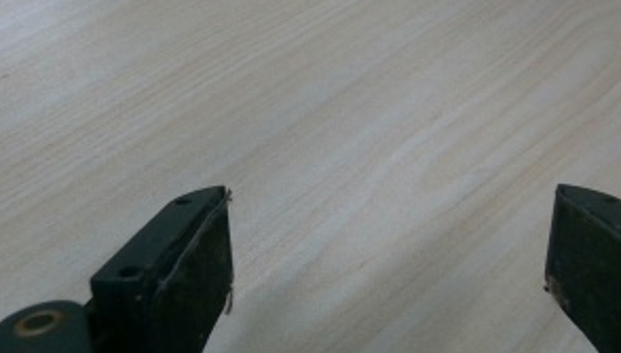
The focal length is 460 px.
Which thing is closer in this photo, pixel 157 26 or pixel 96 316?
pixel 96 316

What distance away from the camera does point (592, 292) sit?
0.078 metres

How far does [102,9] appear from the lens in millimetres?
174

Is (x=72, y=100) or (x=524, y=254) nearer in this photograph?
(x=524, y=254)

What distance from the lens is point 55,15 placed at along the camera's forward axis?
173mm

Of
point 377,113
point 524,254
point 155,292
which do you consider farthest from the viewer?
point 377,113

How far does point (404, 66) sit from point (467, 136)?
3.5cm

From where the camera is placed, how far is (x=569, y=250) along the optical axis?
8.4cm

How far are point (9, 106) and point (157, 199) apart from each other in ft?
0.198

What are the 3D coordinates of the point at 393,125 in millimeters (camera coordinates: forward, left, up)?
(149, -28, 17)

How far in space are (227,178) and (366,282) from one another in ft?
0.169

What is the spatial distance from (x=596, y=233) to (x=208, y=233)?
68mm

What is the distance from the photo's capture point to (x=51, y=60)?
163 mm

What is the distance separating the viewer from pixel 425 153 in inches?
5.68

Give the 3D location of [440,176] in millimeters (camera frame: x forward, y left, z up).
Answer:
(140, -41, 0)

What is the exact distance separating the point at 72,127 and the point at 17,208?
1.13 inches

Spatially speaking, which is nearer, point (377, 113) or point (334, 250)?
point (334, 250)

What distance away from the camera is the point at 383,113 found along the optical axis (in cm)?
15.2

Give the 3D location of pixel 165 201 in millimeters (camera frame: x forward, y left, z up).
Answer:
(137, 41, -7)

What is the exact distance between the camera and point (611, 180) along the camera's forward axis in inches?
5.46

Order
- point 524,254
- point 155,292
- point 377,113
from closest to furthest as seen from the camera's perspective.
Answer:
point 155,292 < point 524,254 < point 377,113

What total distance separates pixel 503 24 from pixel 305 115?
8.8 cm

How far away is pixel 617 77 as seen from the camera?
0.158 metres
